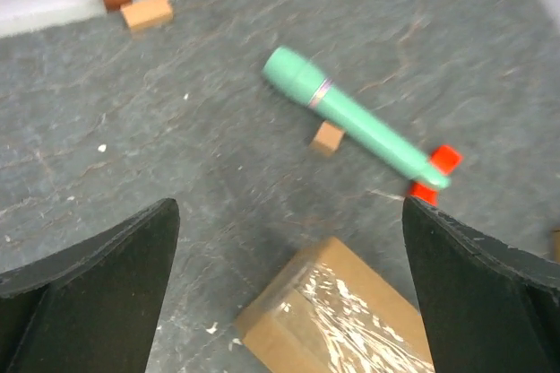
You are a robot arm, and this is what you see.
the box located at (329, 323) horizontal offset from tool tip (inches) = right: 1
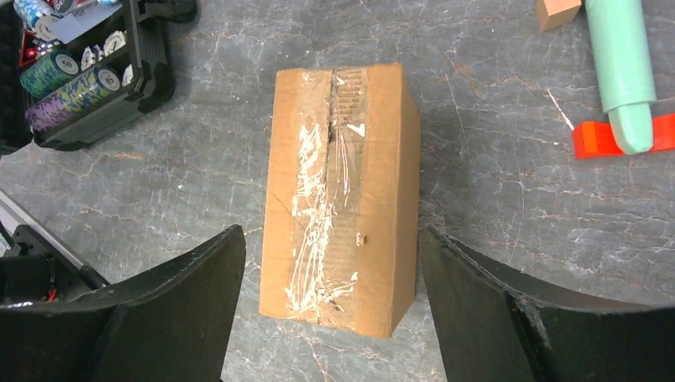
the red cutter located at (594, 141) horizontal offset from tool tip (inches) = right: 8
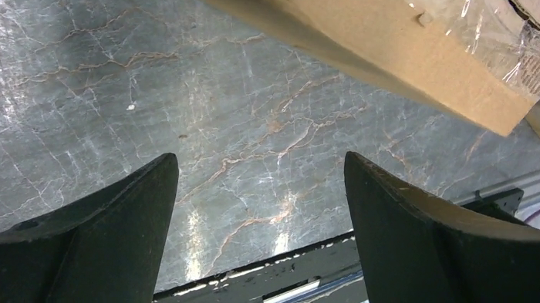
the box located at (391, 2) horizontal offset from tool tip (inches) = right: 2
